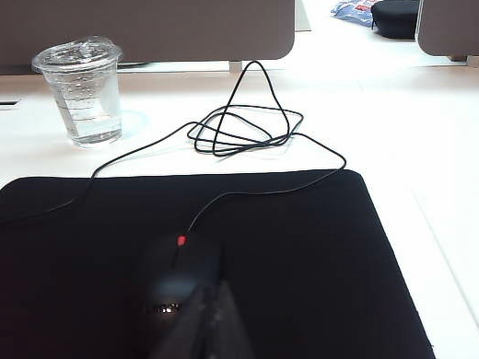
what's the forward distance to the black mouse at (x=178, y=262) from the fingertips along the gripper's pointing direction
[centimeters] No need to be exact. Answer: 13 centimeters in the pointing direction.
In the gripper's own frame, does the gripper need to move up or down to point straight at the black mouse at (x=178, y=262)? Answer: Move the gripper down.
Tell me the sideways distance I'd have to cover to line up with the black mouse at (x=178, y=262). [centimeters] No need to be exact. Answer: Roughly 5 centimeters to the left.
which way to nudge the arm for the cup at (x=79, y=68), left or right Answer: Looks like left.
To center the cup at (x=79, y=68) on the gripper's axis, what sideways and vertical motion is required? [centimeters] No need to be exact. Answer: Shift 18 centimeters to the left and 9 centimeters down.
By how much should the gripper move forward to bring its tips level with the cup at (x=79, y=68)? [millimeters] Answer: Approximately 352 millimeters.
